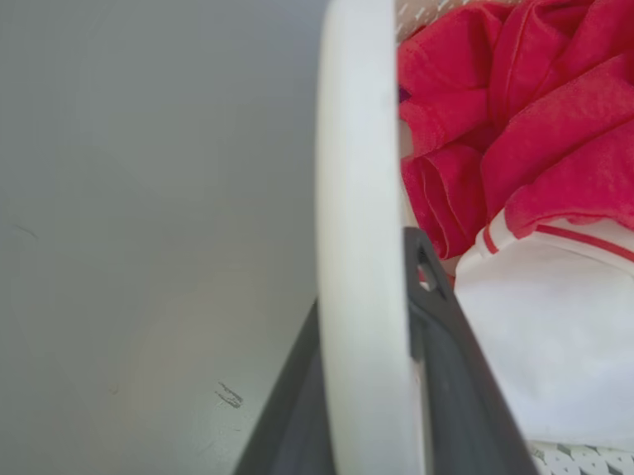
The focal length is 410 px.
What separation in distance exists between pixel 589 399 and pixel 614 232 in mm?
66

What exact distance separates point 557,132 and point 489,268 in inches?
2.15

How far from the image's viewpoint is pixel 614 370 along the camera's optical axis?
5.52 inches

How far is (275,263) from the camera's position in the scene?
0.254 m

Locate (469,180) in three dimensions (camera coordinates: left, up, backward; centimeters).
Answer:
(-6.2, 2.3, -15.8)

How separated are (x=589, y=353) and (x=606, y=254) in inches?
1.53

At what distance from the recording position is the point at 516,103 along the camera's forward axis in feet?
0.476

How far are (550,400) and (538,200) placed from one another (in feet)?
0.258

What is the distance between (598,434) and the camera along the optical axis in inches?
5.74

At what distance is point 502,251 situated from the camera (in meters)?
0.146

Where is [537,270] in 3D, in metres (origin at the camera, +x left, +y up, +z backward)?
(-0.082, -0.013, -0.143)

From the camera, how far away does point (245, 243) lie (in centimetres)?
25.5

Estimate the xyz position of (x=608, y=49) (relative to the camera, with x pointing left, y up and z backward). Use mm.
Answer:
(-106, 69, -130)

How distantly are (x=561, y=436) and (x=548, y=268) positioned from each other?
0.222 ft

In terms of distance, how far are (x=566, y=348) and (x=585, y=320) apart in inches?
0.51

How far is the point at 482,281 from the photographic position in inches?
5.81

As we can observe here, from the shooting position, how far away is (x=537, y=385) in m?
0.145

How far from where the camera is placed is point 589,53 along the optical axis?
132 millimetres
